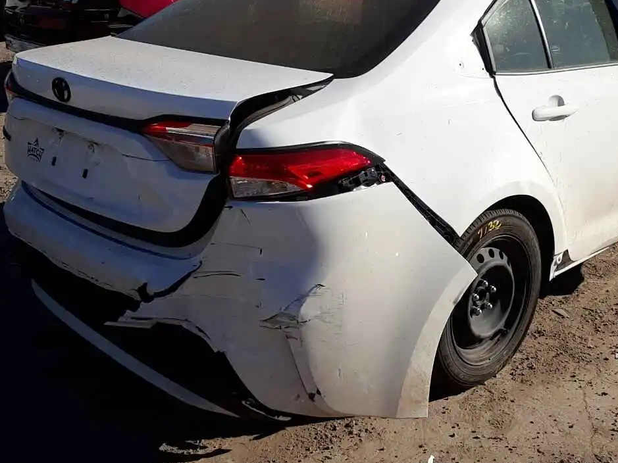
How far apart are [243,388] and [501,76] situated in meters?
1.47

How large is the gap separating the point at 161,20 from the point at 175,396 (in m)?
1.70

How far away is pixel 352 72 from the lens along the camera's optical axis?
116 inches

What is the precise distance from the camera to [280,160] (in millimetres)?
2603

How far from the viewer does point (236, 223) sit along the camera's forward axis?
2.65 m

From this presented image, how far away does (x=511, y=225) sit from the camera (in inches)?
127

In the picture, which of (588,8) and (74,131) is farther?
(588,8)

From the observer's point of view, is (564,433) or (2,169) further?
(2,169)

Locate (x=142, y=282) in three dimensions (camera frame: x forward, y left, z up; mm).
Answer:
(2823, 511, -157)

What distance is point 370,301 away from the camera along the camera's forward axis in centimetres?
270

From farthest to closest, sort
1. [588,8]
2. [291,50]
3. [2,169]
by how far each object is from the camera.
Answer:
[2,169] > [588,8] > [291,50]

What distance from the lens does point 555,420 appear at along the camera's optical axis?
3.30m

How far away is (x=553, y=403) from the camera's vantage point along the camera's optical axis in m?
3.42

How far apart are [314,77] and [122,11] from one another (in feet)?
17.0

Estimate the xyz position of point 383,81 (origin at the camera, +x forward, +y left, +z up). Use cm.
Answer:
(288, -24, 49)

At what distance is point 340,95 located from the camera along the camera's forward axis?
9.14 ft

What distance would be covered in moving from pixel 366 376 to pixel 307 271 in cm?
41

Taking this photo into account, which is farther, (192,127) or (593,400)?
(593,400)

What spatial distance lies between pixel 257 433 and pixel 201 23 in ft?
5.33

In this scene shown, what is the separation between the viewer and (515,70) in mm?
3329

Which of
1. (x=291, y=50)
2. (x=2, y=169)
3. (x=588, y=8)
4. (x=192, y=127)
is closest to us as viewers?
(x=192, y=127)

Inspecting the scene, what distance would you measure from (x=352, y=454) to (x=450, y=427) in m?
0.39

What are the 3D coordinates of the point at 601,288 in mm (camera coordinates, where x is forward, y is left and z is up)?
(4415, -1484, -290)
